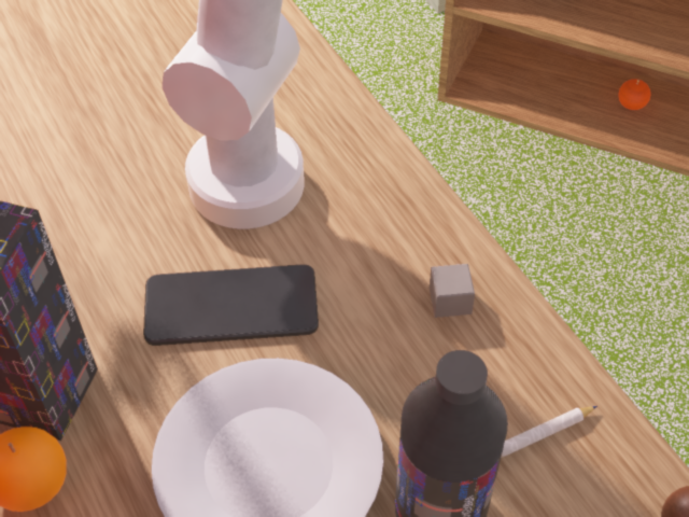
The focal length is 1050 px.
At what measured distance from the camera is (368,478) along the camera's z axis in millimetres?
766

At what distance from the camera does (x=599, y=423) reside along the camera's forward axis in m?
0.808

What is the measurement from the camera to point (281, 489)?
30.43 inches

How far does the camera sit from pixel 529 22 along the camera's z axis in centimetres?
194.4

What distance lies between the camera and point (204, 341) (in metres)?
0.854

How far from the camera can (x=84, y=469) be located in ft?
2.587

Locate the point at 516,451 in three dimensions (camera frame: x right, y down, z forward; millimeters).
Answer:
(130, 147, 794)

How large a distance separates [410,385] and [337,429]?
0.239 ft

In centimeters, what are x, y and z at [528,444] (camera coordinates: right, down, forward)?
(13.9, 14.0, 79.1)

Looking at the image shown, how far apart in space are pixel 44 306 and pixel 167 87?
8.18 inches

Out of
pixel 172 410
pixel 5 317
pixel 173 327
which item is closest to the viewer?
pixel 5 317

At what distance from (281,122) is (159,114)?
119 millimetres

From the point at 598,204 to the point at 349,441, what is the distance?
1.325 meters

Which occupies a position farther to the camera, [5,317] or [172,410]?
[172,410]

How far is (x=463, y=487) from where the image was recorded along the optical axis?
66.2 cm

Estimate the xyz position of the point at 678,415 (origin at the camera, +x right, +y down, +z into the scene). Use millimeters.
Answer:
(550, 258, 1724)

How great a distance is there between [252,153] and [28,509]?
33.4 cm

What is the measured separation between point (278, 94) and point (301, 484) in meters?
0.418

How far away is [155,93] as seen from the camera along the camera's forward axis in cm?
103.4

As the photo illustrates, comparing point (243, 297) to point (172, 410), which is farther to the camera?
point (243, 297)

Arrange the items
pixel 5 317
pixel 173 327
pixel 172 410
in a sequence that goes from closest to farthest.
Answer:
pixel 5 317, pixel 172 410, pixel 173 327

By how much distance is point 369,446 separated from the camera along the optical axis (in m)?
0.782
